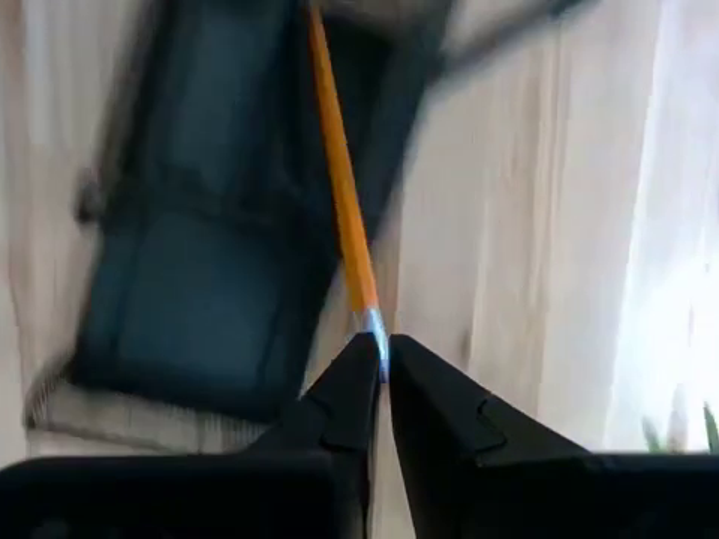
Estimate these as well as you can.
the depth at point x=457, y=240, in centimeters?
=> 25.9 centimeters
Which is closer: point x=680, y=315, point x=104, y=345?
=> point x=104, y=345
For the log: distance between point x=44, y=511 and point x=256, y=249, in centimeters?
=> 20.8 centimeters
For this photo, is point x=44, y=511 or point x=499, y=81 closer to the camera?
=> point x=44, y=511
